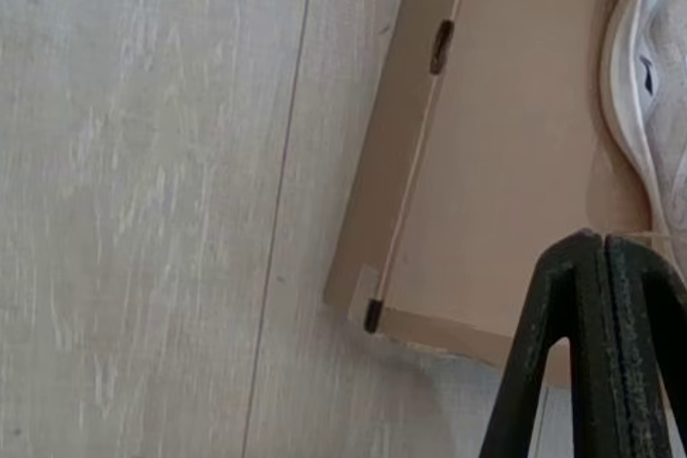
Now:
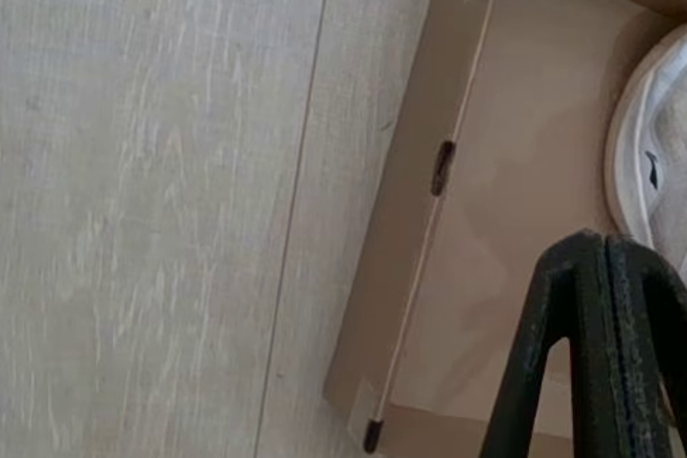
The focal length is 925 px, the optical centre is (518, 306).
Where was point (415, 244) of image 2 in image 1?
[414, 126]
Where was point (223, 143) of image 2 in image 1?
[222, 43]
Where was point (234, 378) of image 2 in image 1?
[235, 280]
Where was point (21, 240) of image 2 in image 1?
[23, 134]
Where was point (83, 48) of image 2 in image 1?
out of view
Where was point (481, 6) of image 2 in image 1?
out of view
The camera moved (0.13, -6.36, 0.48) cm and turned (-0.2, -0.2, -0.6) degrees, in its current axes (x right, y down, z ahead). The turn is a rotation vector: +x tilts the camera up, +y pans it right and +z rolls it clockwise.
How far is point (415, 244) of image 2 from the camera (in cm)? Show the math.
Same point in image 1: (414, 126)
Lens distortion: small
Without the rotation = (414, 126) rotated by (0.2, 0.2, 0.6) degrees = (419, 122)
Disparity in y = 122 - 244 = -122 px
Pixels from centre = 122 - 306 = -184 px
Depth = (focal length * move down - pixels from centre * move ahead) / disparity = (925 * (-6.36) - (-184) * 0.48) / (-122) = (-5883 - (-88.32)) / (-122) = -5794.68 / (-122) = 47.5 cm
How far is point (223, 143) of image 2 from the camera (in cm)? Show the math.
Same point in image 1: (222, 43)
Lens distortion: small
Without the rotation = (222, 43) rotated by (0.2, 0.2, 0.6) degrees = (228, 37)
Disparity in y = 37 - 143 = -106 px
Pixels from centre = 37 - 306 = -269 px
Depth = (focal length * move down - pixels from centre * move ahead) / disparity = (925 * (-6.36) - (-269) * 0.48) / (-106) = (-5883 - (-129.12)) / (-106) = -5753.88 / (-106) = 54.3 cm
